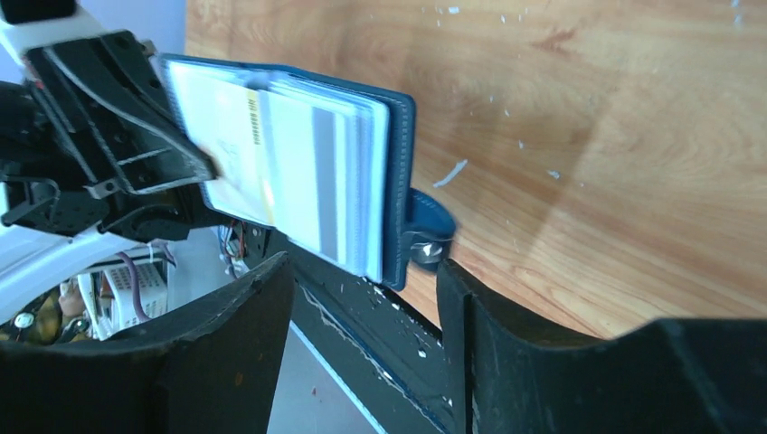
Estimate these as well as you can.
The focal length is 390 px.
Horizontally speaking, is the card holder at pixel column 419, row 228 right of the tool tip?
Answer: yes
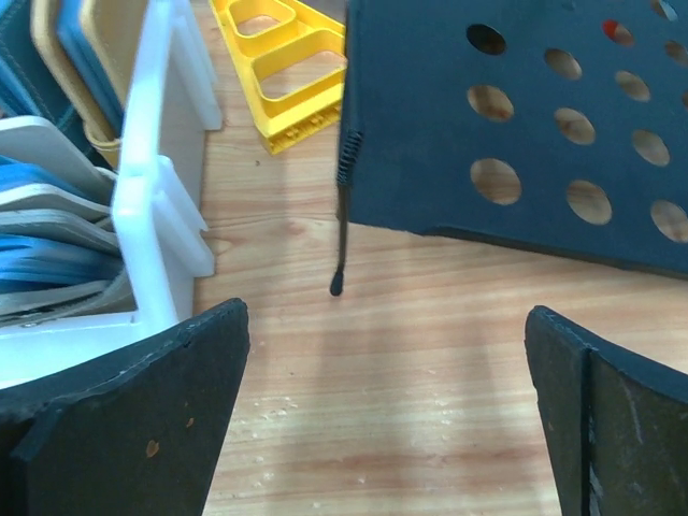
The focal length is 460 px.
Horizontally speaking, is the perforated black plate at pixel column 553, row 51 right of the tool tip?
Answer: yes
